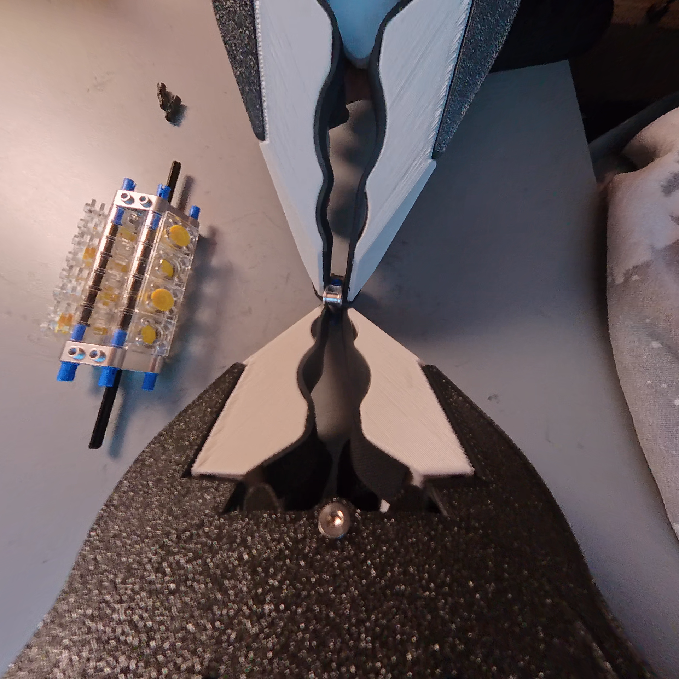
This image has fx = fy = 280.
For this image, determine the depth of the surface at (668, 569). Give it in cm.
14.0

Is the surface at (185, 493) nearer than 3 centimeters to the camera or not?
no

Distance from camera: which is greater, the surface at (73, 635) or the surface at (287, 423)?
surface at (287, 423)

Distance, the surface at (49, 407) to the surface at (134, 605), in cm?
13.9

